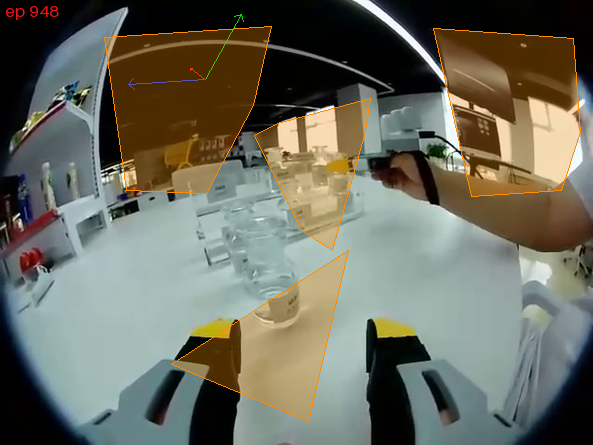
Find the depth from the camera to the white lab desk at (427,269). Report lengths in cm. 20.9 cm.
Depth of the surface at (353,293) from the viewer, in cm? 19.0 cm.
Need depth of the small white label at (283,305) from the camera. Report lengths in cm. 14.5 cm.
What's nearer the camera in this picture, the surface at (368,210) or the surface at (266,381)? The surface at (266,381).
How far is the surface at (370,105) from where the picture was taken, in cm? 356.6 cm.
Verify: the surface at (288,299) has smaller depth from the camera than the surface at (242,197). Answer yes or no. Yes.
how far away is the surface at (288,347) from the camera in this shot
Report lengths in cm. 13.5 cm.
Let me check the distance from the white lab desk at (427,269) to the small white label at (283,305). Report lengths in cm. 18.6 cm.
